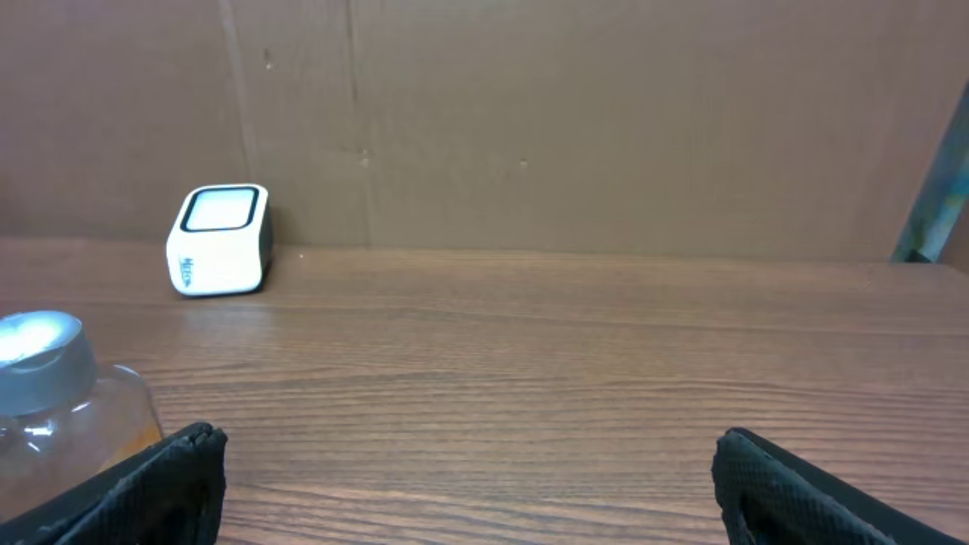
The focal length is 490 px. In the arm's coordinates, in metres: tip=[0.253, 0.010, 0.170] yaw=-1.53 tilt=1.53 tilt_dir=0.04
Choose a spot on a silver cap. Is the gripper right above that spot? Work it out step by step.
Silver cap: pixel (49, 368)
Spot straight below the gripper: below the picture
Offset right in the picture ≈ -0.147 m
Offset up in the picture ≈ 0.063 m
Picture right, in the arm's axes = (cos(yaw), sin(yaw)) = (cos(-1.53), sin(-1.53)) = (0.041, -0.999)
Picture up, in the arm's axes = (-sin(yaw), cos(yaw)) = (0.999, 0.041)
Move = offset right × picture right + offset up × picture up = -0.147 × (0.041, -0.999) + 0.063 × (0.999, 0.041) = (0.057, 0.149) m
Goal = tip + move = (0.253, 0.010) + (0.057, 0.149) = (0.310, 0.159) m
Distance to move = √(0.057² + 0.149²) = 0.160 m
Lined up (within 0.02 m)? 0.160 ≥ 0.02, so no
